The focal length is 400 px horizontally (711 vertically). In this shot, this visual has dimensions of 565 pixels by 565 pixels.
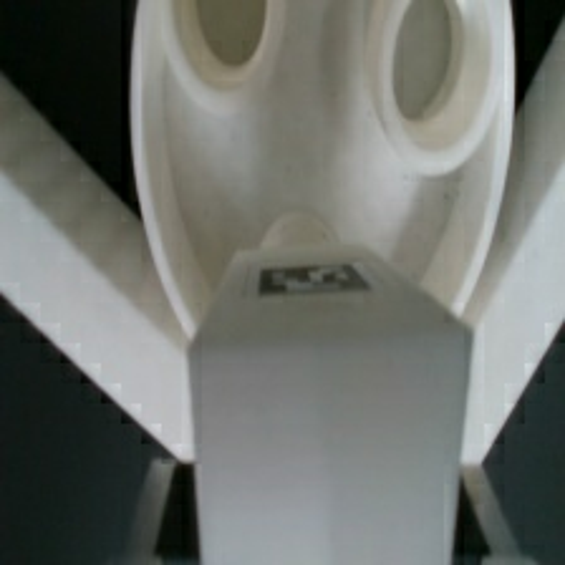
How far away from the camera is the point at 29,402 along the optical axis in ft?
0.54

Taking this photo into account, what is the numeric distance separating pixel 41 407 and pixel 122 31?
0.309 ft

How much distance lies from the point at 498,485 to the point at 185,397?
0.13 meters

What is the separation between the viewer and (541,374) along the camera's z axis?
0.16 meters

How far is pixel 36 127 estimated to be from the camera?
0.14m

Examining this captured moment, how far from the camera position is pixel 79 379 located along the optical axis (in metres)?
0.16

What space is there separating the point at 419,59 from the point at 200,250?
80 mm

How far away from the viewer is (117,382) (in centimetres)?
12.6

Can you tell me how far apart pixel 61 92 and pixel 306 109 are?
8.4 cm

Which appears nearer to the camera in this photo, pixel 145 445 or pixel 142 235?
pixel 142 235

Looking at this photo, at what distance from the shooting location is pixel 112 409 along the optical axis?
6.44 inches

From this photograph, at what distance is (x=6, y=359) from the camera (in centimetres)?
15.9

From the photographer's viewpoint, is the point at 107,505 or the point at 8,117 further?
the point at 107,505

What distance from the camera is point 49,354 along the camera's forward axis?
0.16 metres

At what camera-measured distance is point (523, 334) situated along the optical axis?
0.393 feet

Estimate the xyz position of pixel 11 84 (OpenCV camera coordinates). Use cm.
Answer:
(-9.4, -3.7, 13.7)

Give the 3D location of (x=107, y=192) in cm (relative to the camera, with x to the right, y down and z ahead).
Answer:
(-6.4, -1.7, 14.3)

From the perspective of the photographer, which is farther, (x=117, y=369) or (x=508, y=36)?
(x=117, y=369)

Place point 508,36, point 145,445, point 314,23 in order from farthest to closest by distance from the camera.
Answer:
1. point 145,445
2. point 314,23
3. point 508,36

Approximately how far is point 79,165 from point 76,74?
17mm

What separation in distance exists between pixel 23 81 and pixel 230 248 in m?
0.08

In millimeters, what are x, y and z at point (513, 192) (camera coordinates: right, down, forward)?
(65, -14, 115)

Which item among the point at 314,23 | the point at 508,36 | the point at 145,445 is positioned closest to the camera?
the point at 508,36
